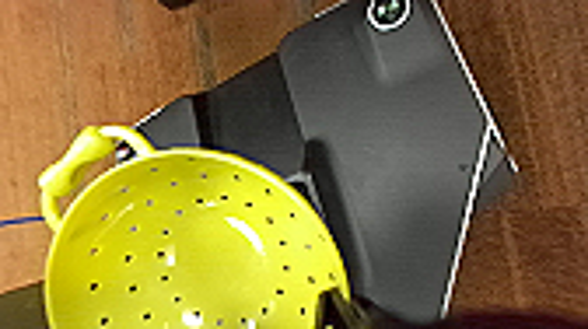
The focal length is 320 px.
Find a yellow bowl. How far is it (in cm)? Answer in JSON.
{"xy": [183, 257], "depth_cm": 15.8}
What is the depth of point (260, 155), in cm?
53.1
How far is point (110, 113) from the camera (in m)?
1.050
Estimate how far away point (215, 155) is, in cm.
14.5
